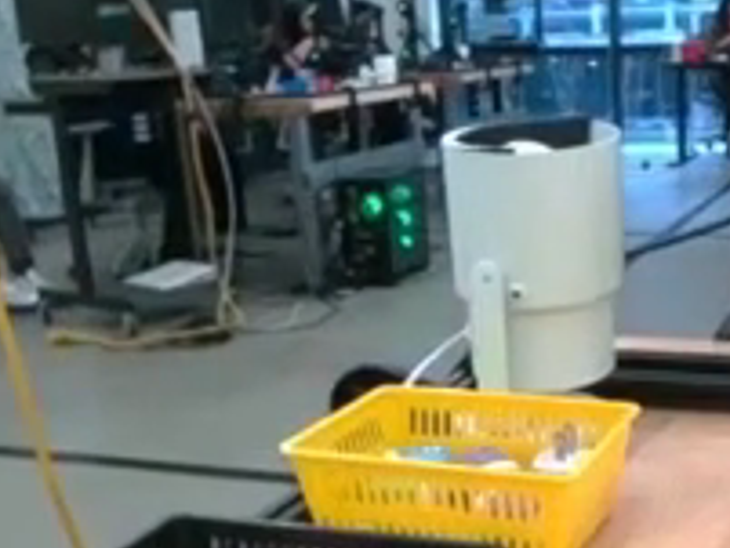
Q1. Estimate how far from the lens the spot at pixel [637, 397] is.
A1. 76.8 cm

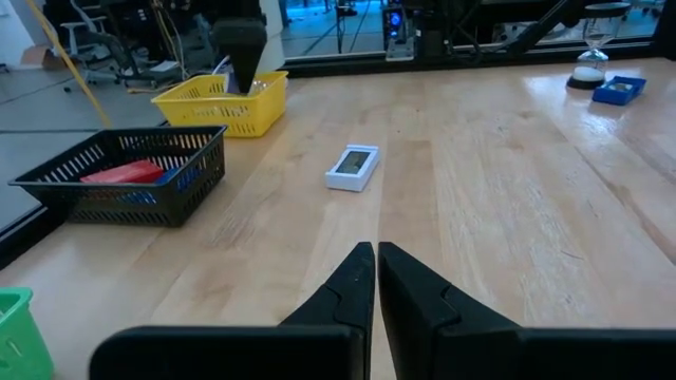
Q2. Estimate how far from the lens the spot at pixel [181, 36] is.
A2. 338.8 cm

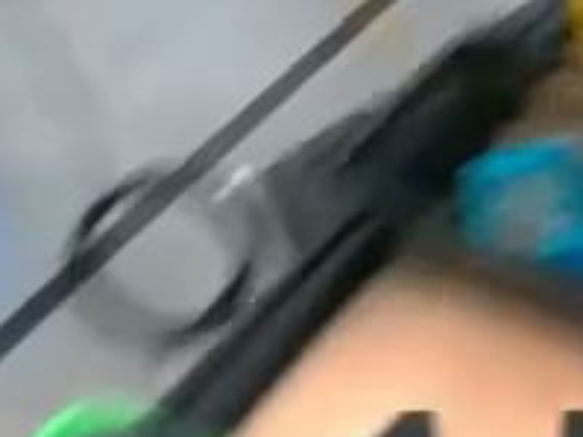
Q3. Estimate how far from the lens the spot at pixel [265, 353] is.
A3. 33.7 cm

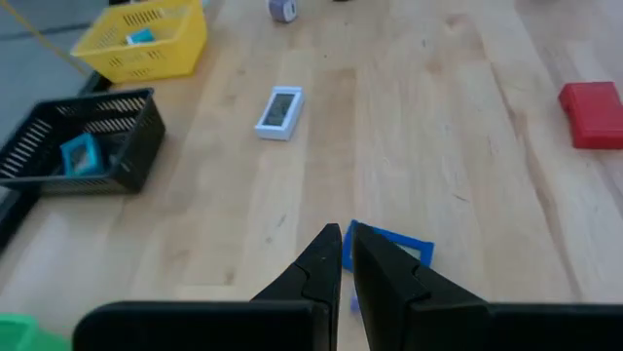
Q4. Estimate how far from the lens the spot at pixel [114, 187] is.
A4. 30.4 cm

